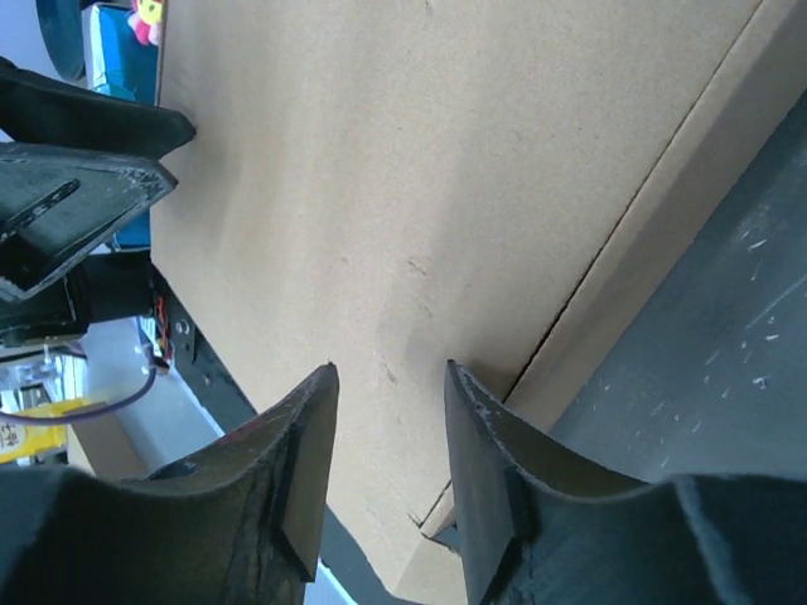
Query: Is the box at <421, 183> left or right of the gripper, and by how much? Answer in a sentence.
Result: Laterally, the box at <421, 183> lies away from the gripper tips by 0.9 centimetres to the right.
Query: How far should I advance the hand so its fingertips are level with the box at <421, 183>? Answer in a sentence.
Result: Along the tool axis, the box at <421, 183> sits beyond the tool tip by 4.5 centimetres.
